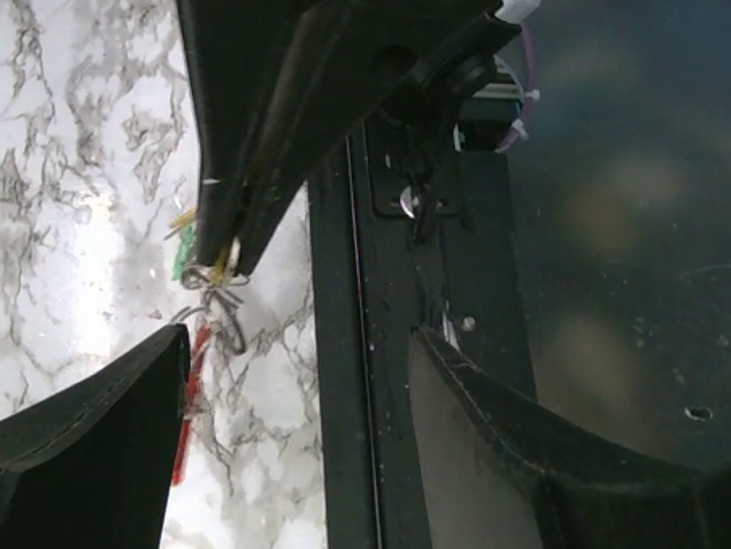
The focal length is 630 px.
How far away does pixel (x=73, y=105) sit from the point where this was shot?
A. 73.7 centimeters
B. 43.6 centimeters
B
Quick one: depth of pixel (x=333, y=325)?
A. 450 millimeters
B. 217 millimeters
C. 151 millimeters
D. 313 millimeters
A
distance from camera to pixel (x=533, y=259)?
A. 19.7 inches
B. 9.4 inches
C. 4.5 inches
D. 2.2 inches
A
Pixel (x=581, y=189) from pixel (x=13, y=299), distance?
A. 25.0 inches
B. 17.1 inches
B
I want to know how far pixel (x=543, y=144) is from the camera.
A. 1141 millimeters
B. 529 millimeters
B
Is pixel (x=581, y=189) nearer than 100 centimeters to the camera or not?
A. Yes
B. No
A
